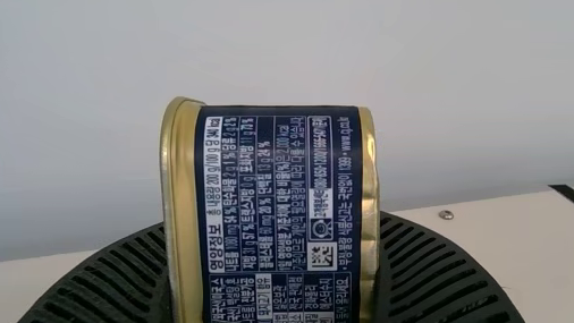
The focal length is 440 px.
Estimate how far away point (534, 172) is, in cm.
54.3
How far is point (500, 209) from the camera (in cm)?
44.7
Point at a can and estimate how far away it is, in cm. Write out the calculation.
Position in the image: (272, 213)
Endpoints: (169, 277), (377, 262)
Apparent size = √((377 - 169)² + (277 - 262)²) = 209 px
Real size ≈ 4.6 cm
Distance = focal length · real size / apparent size = 440 · 4.6 / 209 = 9.7 cm
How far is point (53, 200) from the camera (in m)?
0.371
